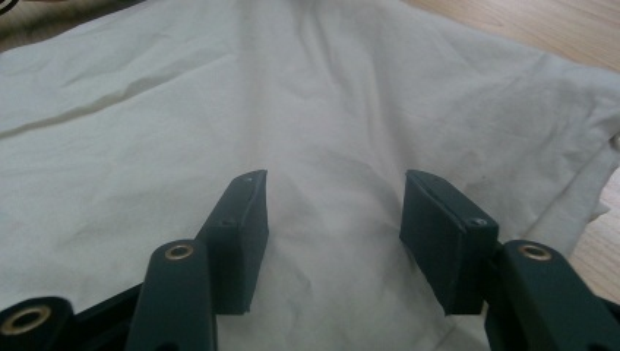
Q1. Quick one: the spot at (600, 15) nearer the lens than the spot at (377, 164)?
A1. No.

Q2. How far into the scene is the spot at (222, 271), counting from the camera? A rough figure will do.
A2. 7 centimeters or so.

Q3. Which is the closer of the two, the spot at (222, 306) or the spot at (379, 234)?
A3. The nearer one is the spot at (222, 306).

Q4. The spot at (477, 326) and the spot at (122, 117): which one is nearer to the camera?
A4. The closer one is the spot at (477, 326).

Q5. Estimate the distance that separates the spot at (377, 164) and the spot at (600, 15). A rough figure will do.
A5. About 18 centimeters.

